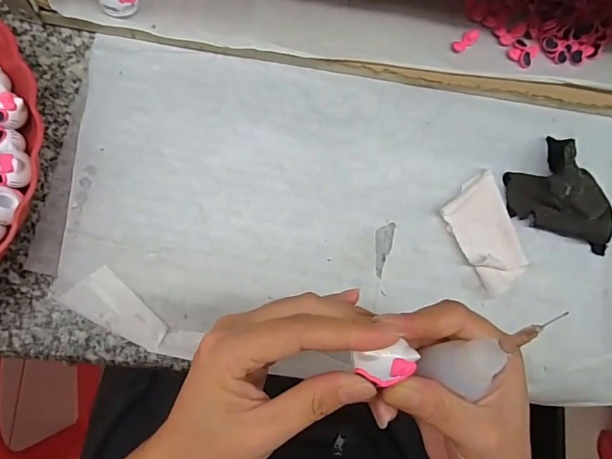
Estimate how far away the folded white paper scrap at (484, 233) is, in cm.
31.9
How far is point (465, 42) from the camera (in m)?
0.328
